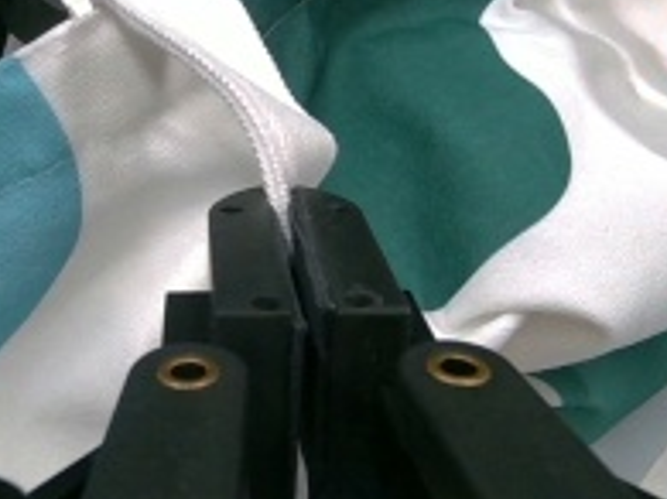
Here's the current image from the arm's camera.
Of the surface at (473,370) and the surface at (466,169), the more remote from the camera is the surface at (466,169).
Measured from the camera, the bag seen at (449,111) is 0.218 m away.
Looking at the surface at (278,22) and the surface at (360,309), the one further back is the surface at (278,22).
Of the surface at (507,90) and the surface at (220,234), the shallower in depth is the surface at (220,234).
